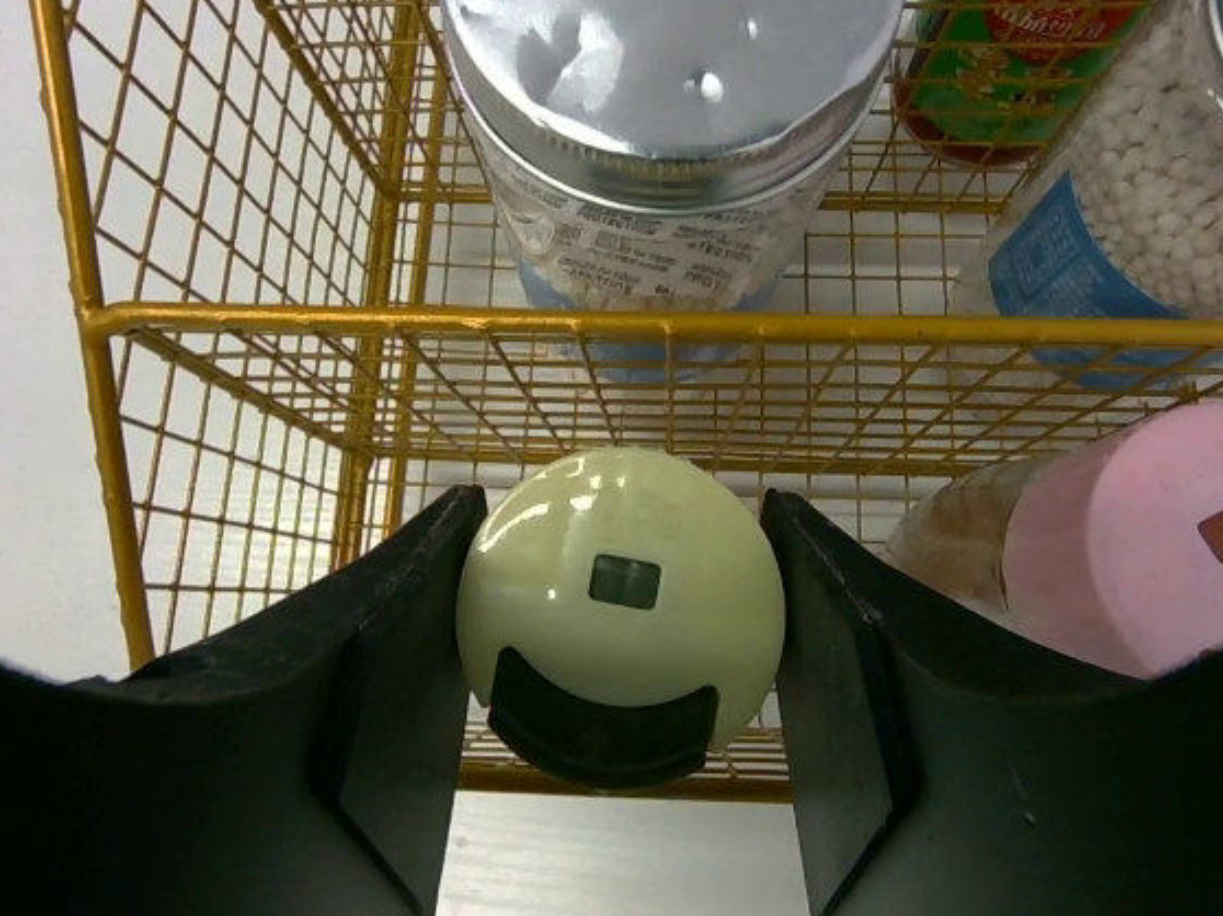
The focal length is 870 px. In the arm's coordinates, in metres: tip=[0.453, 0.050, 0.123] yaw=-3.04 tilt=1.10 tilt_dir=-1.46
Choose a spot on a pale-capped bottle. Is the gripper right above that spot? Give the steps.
Pale-capped bottle: at (623, 621)
Going straight down, the gripper lands at: (621, 507)
Offset right in the image ≈ 0.001 m
Offset up in the image ≈ -0.018 m
Image right, in the arm's axes = (cos(yaw), sin(yaw)) = (cos(-3.04), sin(-3.04)) = (-0.995, -0.101)
Image up, in the arm's axes = (-sin(yaw), cos(yaw)) = (0.101, -0.995)
Move = offset right × image right + offset up × image up = 0.001 × (-0.995, -0.101) + (-0.018) × (0.101, -0.995) = (-0.003, 0.018) m
New position = tip + move = (0.453, 0.050) + (-0.003, 0.018) = (0.450, 0.068) m
Length of the move = √((-0.003)² + 0.018²) = 0.018 m
Lined up (within 0.02 m)? 0.018 < 0.02, so yes
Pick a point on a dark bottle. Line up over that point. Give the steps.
Dark bottle: at (1046, 18)
Going straight down, the gripper lands at: (621, 507)
Offset right in the image ≈ 0.090 m
Offset up in the image ≈ 0.104 m
Image right, in the arm's axes = (cos(yaw), sin(yaw)) = (cos(-3.04), sin(-3.04)) = (-0.995, -0.101)
Image up, in the arm's axes = (-sin(yaw), cos(yaw)) = (0.101, -0.995)
Move = offset right × image right + offset up × image up = 0.090 × (-0.995, -0.101) + 0.104 × (0.101, -0.995) = (-0.079, -0.113) m
New position = tip + move = (0.453, 0.050) + (-0.079, -0.113) = (0.374, -0.063) m
Length of the move = √((-0.079)² + (-0.113)²) = 0.138 m
Lined up before the move (within 0.02 m)? 0.138 ≥ 0.02, so no
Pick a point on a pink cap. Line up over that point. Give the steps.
Pink cap: at (1193, 540)
Going straight down, the gripper lands at: (621, 507)
Offset right in the image ≈ 0.083 m
Offset up in the image ≈ -0.008 m
Image right, in the arm's axes = (cos(yaw), sin(yaw)) = (cos(-3.04), sin(-3.04)) = (-0.995, -0.101)
Image up, in the arm's axes = (-sin(yaw), cos(yaw)) = (0.101, -0.995)
Move = offset right × image right + offset up × image up = 0.083 × (-0.995, -0.101) + (-0.008) × (0.101, -0.995) = (-0.083, 0.000) m
New position = tip + move = (0.453, 0.050) + (-0.083, 0.000) = (0.370, 0.050) m
Length of the move = √((-0.083)² + 0.000²) = 0.083 m
Lined up before the move (within 0.02 m)? 0.083 ≥ 0.02, so no
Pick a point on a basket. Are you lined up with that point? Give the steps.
Basket: at (233, 323)
Going straight down, the gripper lands at: (621, 507)
Offset right in the image ≈ -0.054 m
Offset up in the image ≈ 0.023 m
Image right, in the arm's axes = (cos(yaw), sin(yaw)) = (cos(-3.04), sin(-3.04)) = (-0.995, -0.101)
Image up, in the arm's axes = (-sin(yaw), cos(yaw)) = (0.101, -0.995)
Move = offset right × image right + offset up × image up = -0.054 × (-0.995, -0.101) + 0.023 × (0.101, -0.995) = (0.056, -0.017) m
New position = tip + move = (0.453, 0.050) + (0.056, -0.017) = (0.509, 0.033) m
Length of the move = √(0.056² + (-0.017)²) = 0.059 m
Lined up (within 0.02 m)? 0.059 ≥ 0.02, so no
